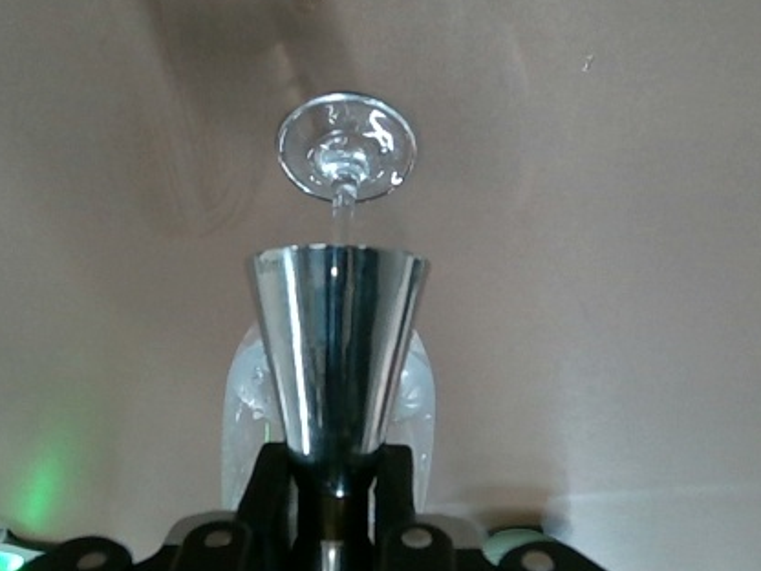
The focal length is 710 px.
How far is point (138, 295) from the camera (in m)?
0.449
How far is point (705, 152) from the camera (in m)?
0.356
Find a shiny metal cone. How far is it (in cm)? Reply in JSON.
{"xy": [333, 302], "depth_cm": 14.1}
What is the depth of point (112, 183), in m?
0.376
